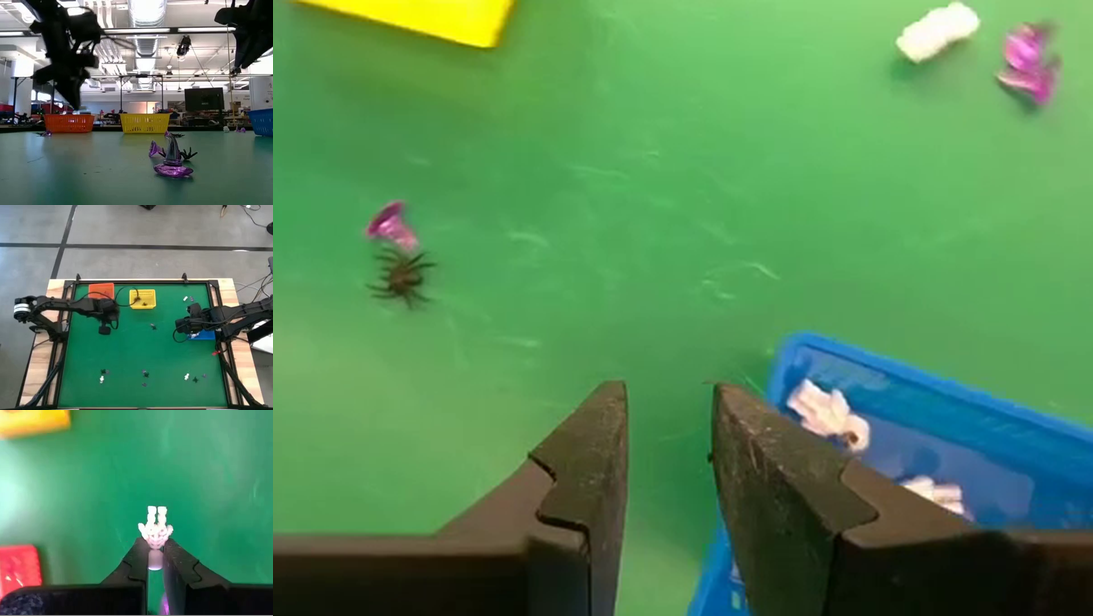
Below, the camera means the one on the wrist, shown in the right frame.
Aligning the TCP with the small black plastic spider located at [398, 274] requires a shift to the left.
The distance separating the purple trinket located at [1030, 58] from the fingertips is 27.1 cm.
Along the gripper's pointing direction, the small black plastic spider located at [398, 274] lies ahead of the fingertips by 17.8 cm.
